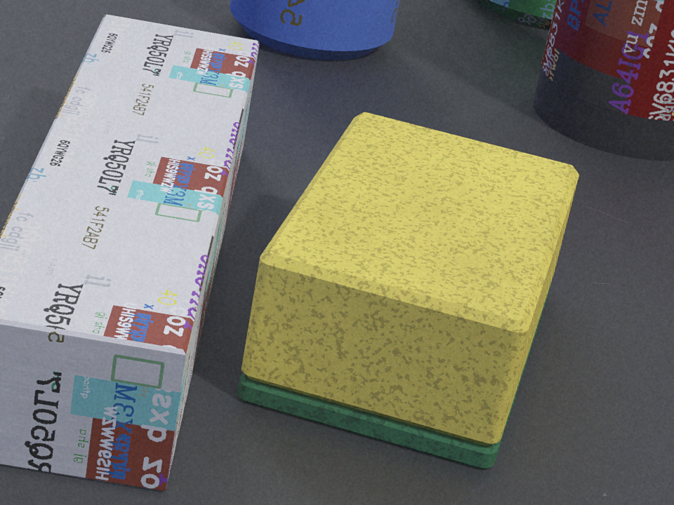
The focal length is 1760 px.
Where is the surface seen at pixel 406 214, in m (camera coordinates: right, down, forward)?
(0.017, -0.009, 0.434)

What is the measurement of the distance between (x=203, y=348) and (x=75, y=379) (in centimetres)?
7.2

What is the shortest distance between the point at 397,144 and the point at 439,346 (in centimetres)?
8.6

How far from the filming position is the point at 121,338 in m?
0.368

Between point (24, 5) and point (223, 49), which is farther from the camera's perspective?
point (24, 5)

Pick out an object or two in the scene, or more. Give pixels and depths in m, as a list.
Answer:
- sponge (408, 289): 0.400 m

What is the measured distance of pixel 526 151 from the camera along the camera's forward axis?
585 mm

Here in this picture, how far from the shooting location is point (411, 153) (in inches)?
18.41

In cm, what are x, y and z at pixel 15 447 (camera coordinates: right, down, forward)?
(-6.9, 4.2, 38.1)

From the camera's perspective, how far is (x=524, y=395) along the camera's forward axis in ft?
1.464

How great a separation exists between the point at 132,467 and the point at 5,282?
0.159 feet

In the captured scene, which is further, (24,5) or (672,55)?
(24,5)

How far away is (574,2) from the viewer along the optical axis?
0.589 m

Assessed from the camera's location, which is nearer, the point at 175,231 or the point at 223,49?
the point at 175,231

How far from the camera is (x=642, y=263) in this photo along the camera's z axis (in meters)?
0.525

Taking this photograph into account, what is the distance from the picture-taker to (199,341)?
0.443m

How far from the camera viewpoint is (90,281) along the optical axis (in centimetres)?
38.7

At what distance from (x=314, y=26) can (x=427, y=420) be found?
0.237m
